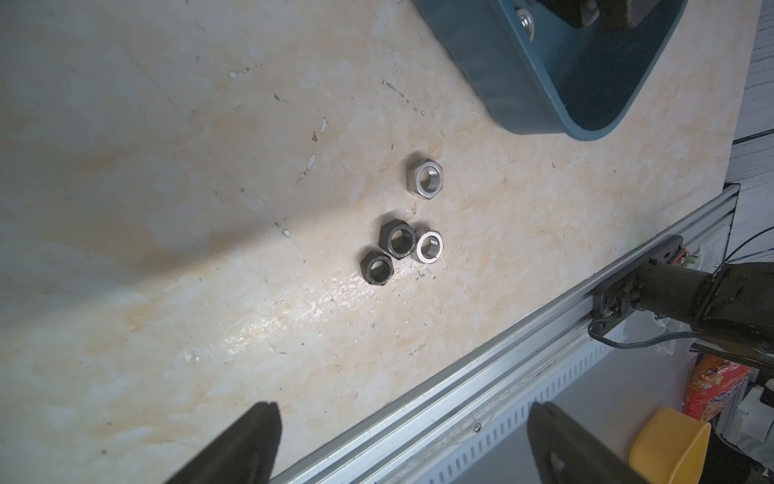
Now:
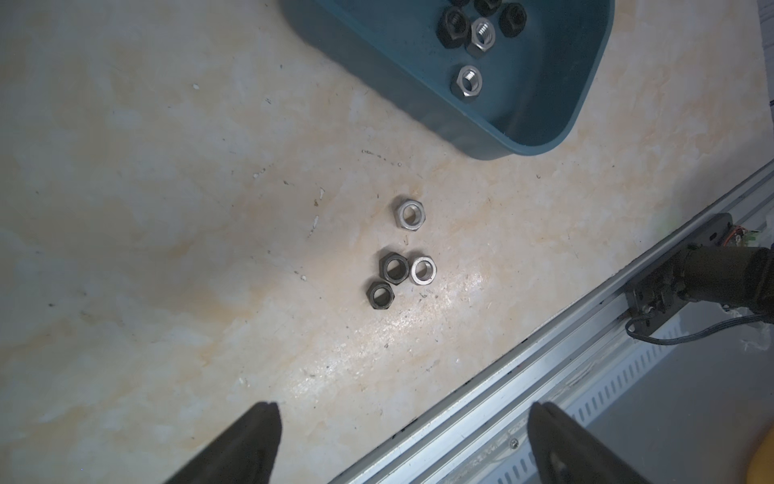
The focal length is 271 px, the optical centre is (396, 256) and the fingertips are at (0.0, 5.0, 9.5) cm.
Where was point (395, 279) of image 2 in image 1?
[398, 252]
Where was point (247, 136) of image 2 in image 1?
[226, 8]
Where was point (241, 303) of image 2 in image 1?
[195, 254]
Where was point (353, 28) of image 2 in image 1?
out of view
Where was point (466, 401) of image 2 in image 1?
[442, 387]
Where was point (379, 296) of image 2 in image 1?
[375, 268]
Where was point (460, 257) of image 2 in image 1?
[466, 237]
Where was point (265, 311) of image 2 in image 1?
[228, 269]
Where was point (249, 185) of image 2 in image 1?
[222, 87]
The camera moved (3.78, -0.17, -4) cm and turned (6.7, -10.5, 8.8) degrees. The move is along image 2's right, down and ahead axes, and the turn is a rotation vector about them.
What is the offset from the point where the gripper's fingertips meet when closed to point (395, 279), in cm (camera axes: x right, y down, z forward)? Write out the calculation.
Same point in image 1: (398, 252)
Lens distortion: small
Corrected for the turn = (398, 252) rotated by (-6.7, 10.5, -8.8) degrees = (450, 280)
Shift in x = 450 - 395 = 55 px
Pixels from centre = 450 - 396 = 54 px
Depth = (focal length * move right - pixels from centre * move ahead) / shift = (271 * 3.78 - 54 * (-4)) / 55 = (1024.38 - (-216)) / 55 = 1240.38 / 55 = 22.6 cm
Right of the camera = (x - centre x) * depth / focal length = (395 - 396) * 22.6 / 271 = -0.1 cm
Down from the camera = (y - centre y) * depth / focal length = (279 - 256) * 22.6 / 271 = 1.9 cm
From the fingertips = (right, down, depth) - fingertips = (-0.1, 1.9, 22.6) - (0.0, 5.0, 9.5) = (-0.1, -3.1, 13.1) cm
Between the fingers? no
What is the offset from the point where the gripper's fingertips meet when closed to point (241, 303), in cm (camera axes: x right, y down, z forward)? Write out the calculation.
Same point in image 1: (195, 254)
Lens distortion: small
Corrected for the turn = (195, 254) rotated by (-6.7, 10.5, -8.8) degrees = (266, 309)
Shift in x = 266 - 241 = 25 px
Pixels from centre = 266 - 396 = -130 px
Depth = (focal length * move right - pixels from centre * move ahead) / shift = (271 * 3.78 - (-130) * (-4)) / 25 = (1024.38 - 520) / 25 = 504.38 / 25 = 20.2 cm
Right of the camera: about -11.6 cm
Down from the camera: about 3.3 cm
From the fingertips = (right, down, depth) - fingertips = (-11.6, 3.3, 20.2) - (0.0, 5.0, 9.5) = (-11.6, -1.7, 10.7) cm
Between the fingers? no
